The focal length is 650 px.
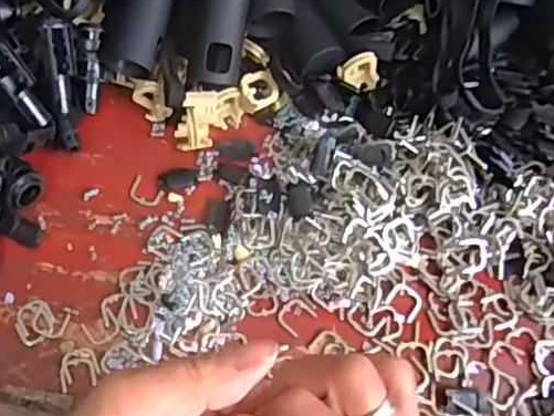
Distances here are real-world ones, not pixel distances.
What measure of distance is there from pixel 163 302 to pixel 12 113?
0.136 m

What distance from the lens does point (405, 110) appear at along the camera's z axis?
407 mm

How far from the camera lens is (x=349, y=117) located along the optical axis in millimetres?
406

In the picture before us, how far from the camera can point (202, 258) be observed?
0.369 meters

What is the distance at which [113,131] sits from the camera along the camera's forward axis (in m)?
0.398

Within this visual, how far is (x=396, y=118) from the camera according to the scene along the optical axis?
0.404 meters

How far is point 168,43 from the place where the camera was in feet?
1.267

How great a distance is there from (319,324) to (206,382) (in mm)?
176

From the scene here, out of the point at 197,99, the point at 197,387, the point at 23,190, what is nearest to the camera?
the point at 197,387

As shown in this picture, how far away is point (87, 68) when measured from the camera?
1.252 ft

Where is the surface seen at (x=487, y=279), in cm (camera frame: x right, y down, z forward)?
(12.0, 4.2, 39.5)

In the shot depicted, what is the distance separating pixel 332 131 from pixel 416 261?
92 mm

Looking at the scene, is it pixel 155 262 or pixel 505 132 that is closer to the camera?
pixel 155 262

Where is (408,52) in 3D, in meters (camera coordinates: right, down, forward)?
(0.082, -0.098, 0.430)

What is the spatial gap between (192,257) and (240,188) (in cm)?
5.2

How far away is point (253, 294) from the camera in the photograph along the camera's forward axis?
14.45 inches

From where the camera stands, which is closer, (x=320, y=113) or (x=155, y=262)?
(x=155, y=262)

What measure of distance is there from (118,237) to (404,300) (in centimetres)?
16.8

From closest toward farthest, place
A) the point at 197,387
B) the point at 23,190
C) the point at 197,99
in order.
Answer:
the point at 197,387, the point at 23,190, the point at 197,99

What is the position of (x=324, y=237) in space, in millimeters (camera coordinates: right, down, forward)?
(26, 17, 382)

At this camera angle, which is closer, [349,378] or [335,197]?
[349,378]

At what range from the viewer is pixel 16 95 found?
34.5cm

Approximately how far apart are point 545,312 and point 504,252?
39 mm
